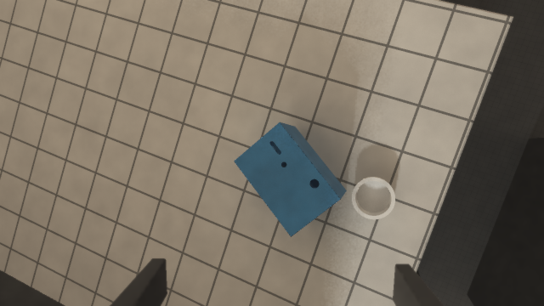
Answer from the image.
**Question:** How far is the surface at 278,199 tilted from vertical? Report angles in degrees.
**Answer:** About 90°

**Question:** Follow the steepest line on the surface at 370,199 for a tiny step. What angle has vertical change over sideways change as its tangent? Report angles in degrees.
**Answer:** About 0°

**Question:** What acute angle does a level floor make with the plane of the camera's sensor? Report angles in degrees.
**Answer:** About 15°

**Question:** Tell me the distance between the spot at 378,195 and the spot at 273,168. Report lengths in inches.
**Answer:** About 5 in

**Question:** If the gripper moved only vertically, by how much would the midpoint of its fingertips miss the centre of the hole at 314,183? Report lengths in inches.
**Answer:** About 1 in

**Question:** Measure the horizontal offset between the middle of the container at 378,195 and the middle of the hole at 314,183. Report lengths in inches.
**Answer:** About 2 in

